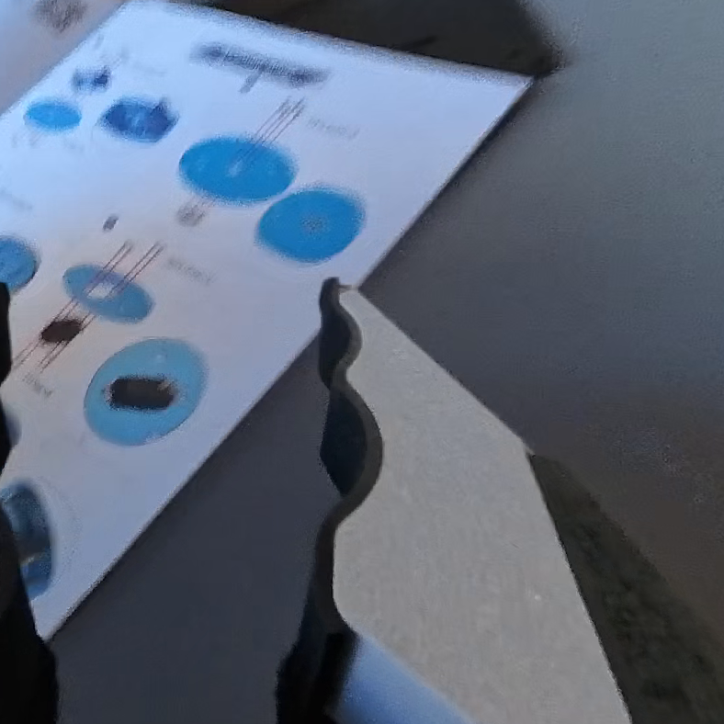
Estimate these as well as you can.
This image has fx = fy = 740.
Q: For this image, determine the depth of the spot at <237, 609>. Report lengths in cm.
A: 18.0 cm
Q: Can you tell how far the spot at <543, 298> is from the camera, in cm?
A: 22.6 cm
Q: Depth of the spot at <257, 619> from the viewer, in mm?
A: 178 mm
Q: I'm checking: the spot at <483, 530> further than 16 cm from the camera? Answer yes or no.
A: no
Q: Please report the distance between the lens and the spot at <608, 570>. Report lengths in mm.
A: 85 mm
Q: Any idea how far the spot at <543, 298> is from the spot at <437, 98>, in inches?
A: 3.9 in
